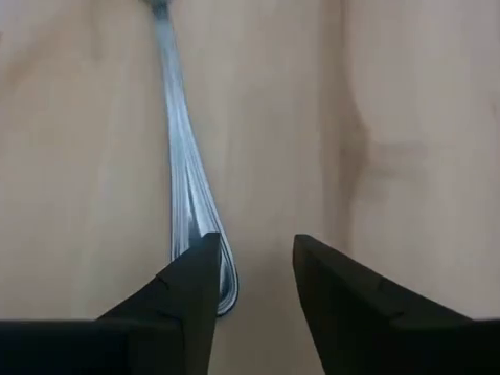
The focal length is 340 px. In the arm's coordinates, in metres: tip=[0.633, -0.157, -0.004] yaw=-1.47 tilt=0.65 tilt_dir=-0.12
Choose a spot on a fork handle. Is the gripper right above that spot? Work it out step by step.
Fork handle: at (190, 197)
Going straight down, the gripper lands at: (249, 249)
Offset right in the picture ≈ -0.021 m
Offset up in the picture ≈ 0.018 m
Picture right, in the arm's axes = (cos(yaw), sin(yaw)) = (cos(-1.47), sin(-1.47)) = (0.101, -0.995)
Picture up, in the arm's axes = (-sin(yaw), cos(yaw)) = (0.995, 0.101)
Move = offset right × picture right + offset up × picture up = -0.021 × (0.101, -0.995) + 0.018 × (0.995, 0.101) = (0.016, 0.023) m
Target = tip + move = (0.633, -0.157) + (0.016, 0.023) = (0.649, -0.134) m
Distance to move = √(0.016² + 0.023²) = 0.028 m
Lined up (within 0.02 m)? 0.028 ≥ 0.02, so no
